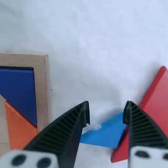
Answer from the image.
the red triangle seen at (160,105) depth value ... 12.0cm
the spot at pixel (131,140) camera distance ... 8.4cm
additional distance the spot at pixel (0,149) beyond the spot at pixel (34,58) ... 3.9cm
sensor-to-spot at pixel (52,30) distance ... 11.9cm
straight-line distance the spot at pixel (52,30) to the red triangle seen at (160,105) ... 10.1cm
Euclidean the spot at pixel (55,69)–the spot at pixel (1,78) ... 4.1cm
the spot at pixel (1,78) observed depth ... 12.7cm
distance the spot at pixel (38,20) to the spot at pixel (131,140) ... 10.2cm
